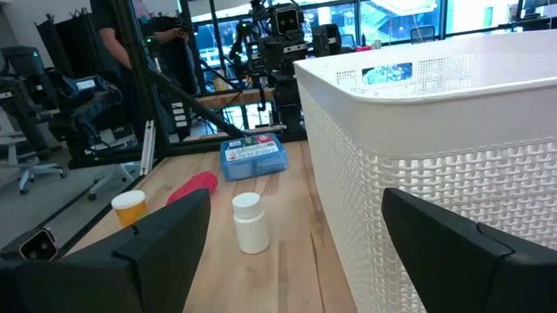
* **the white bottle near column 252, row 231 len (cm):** 8
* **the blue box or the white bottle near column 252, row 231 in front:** white bottle
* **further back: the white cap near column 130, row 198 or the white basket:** white cap
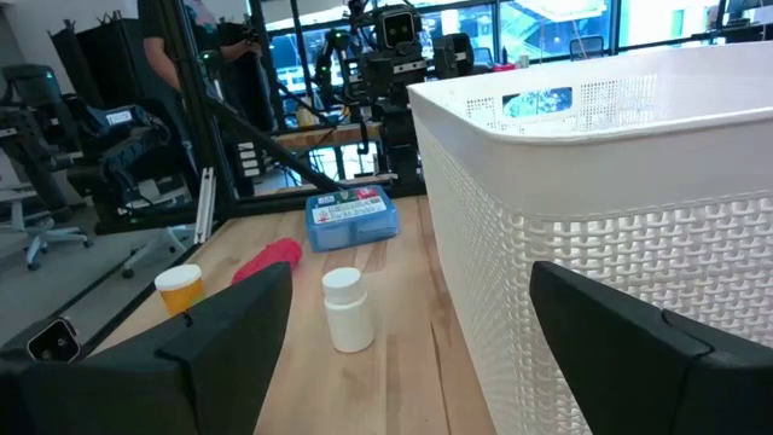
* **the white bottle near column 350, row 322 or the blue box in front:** white bottle
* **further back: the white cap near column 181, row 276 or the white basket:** white cap
